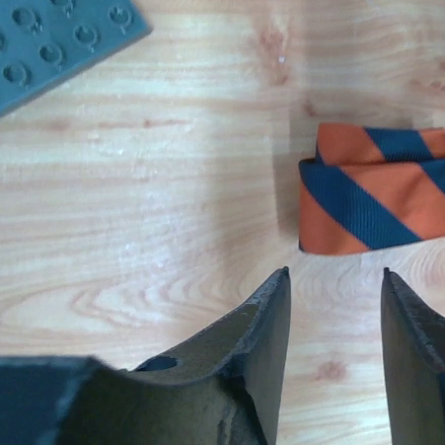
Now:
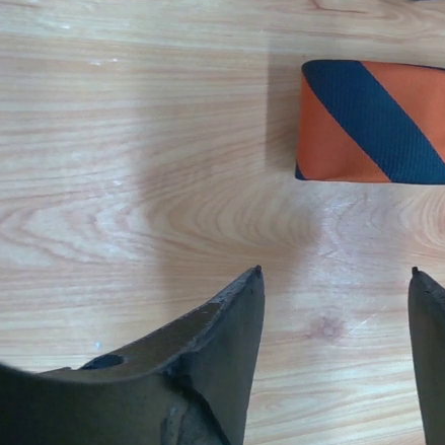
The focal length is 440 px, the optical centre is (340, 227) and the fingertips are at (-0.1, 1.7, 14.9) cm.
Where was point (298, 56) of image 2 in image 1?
[297, 154]
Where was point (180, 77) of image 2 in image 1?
[205, 180]
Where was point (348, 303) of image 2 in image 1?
[349, 349]
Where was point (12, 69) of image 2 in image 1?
[82, 188]
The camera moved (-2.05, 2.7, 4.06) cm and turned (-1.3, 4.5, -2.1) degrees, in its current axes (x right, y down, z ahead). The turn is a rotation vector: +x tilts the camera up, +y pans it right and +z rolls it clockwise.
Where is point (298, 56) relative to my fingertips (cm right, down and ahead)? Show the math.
Same point in image 1: (297, 154)
Lens distortion: small
Without the rotation = (297, 154) rotated by (1.3, -4.5, 2.1) degrees = (264, 141)
Disparity in y = 141 - 56 = 85 px
Pixels from centre = 141 - 227 = -86 px
Depth = (focal length * move down - pixels from centre * move ahead) / disparity = (440 * 2.7 - (-86) * 4.06) / 85 = (1188 - (-349.16)) / 85 = 1537.16 / 85 = 18.1 cm
Right of the camera = (x - centre x) * depth / focal length = (298 - 340) * 18.1 / 440 = -1.7 cm
Down from the camera = (y - centre y) * depth / focal length = (56 - 227) * 18.1 / 440 = -7.0 cm
From the fingertips = (right, down, depth) - fingertips = (-1.7, -7.0, 18.1) - (-0.1, 1.7, 14.9) = (-1.6, -8.7, 3.2) cm
If I closed now, would that point be between the fingertips? no
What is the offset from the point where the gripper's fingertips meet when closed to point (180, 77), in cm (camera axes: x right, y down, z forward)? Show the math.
Same point in image 1: (205, 180)
Lens distortion: small
Without the rotation = (205, 180) rotated by (1.3, -4.5, 2.1) degrees = (168, 163)
Disparity in y = 163 - 77 = 86 px
Pixels from centre = 163 - 227 = -64 px
Depth = (focal length * move down - pixels from centre * move ahead) / disparity = (440 * 2.7 - (-64) * 4.06) / 86 = (1188 - (-259.84)) / 86 = 1447.84 / 86 = 16.8 cm
Right of the camera = (x - centre x) * depth / focal length = (180 - 340) * 16.8 / 440 = -6.1 cm
Down from the camera = (y - centre y) * depth / focal length = (77 - 227) * 16.8 / 440 = -5.7 cm
From the fingertips = (right, down, depth) - fingertips = (-6.1, -5.7, 16.8) - (-0.1, 1.7, 14.9) = (-6.0, -7.4, 1.9) cm
If I closed now, would that point be between the fingertips? no
